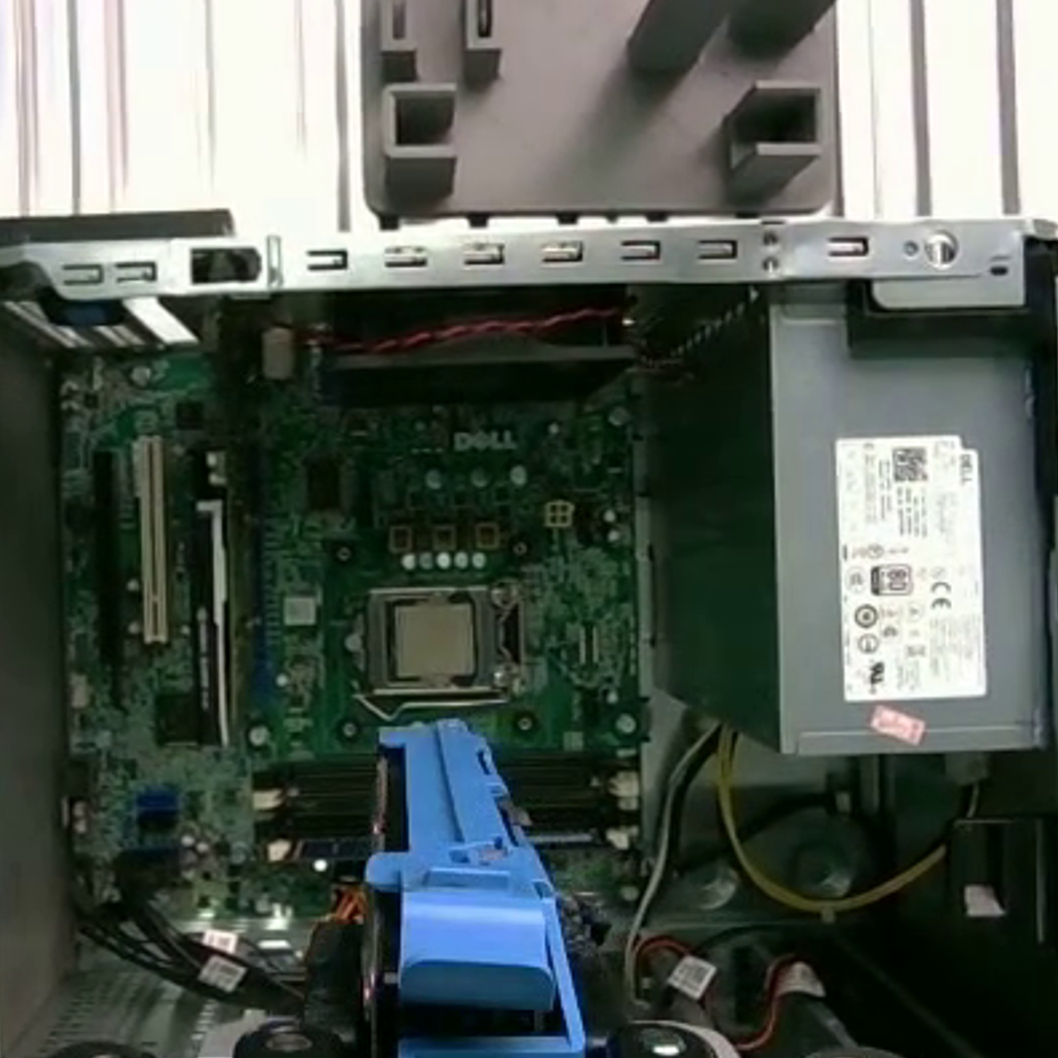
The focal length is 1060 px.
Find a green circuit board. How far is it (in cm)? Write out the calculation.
Location: (370, 567)
Edges: (70, 638), (636, 617)
Span in pixels = √((636 − 70)² + (638 − 617)²) = 566 px
Actual span ≈ 24.1 cm
Depth = focal length × actual span / span in pixels = 1060 × 24.1 / 566 = 45.1 cm
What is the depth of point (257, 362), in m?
0.439
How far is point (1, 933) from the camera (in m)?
0.366
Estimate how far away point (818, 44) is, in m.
0.463
